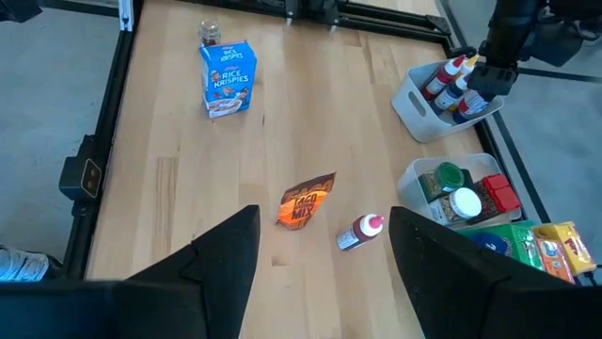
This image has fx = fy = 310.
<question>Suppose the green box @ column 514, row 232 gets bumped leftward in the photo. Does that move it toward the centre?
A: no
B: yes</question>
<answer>B: yes</answer>
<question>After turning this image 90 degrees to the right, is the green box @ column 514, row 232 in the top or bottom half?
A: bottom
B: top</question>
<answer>A: bottom</answer>
